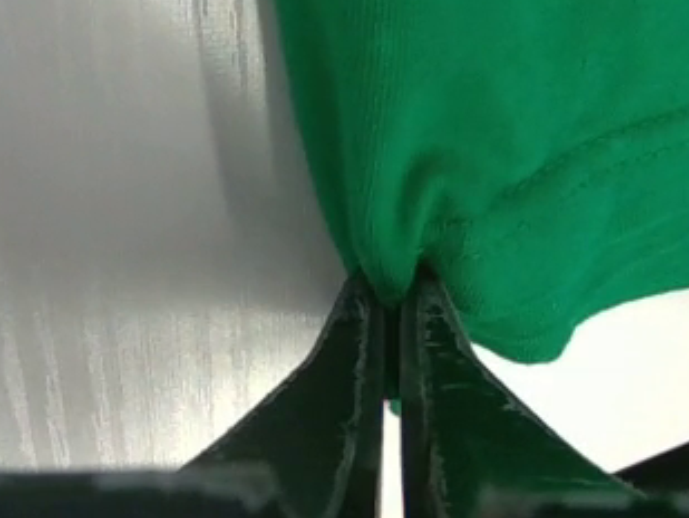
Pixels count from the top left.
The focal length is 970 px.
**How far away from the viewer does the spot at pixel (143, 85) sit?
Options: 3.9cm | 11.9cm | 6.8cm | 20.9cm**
11.9cm

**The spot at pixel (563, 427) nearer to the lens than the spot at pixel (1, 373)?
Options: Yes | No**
No

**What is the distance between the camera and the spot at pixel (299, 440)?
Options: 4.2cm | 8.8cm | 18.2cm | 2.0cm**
8.8cm

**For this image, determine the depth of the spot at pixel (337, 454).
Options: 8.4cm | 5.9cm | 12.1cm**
8.4cm

